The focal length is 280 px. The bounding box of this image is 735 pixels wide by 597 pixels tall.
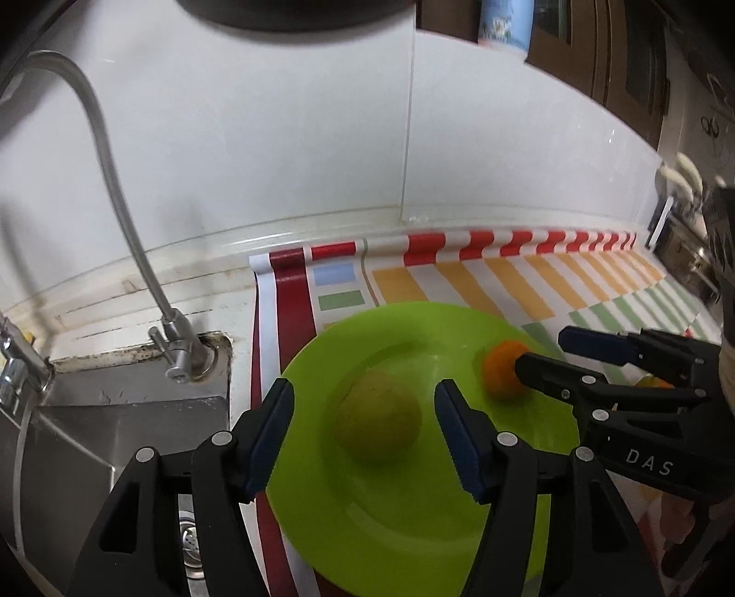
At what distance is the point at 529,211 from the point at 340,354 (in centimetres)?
31.5

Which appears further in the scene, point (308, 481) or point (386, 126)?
point (386, 126)

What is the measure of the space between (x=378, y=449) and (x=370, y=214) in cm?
22.1

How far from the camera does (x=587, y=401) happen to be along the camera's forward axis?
0.285 ft

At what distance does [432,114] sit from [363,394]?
246 mm

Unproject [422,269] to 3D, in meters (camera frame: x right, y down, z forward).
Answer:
(0.063, -0.046, 0.300)

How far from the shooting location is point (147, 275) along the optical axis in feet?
0.493

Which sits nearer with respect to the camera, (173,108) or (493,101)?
(173,108)

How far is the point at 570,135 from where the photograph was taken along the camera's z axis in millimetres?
240

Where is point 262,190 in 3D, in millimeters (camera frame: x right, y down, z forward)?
(-92, -111, 229)

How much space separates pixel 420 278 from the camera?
289mm

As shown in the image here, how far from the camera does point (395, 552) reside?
0.106 m

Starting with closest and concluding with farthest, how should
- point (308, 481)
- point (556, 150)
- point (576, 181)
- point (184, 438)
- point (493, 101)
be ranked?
point (308, 481) < point (184, 438) < point (493, 101) < point (556, 150) < point (576, 181)

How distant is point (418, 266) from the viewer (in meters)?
0.304

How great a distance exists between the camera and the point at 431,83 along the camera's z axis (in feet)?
0.615

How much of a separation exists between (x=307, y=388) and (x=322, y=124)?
8.27 inches

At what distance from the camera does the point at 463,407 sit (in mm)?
93
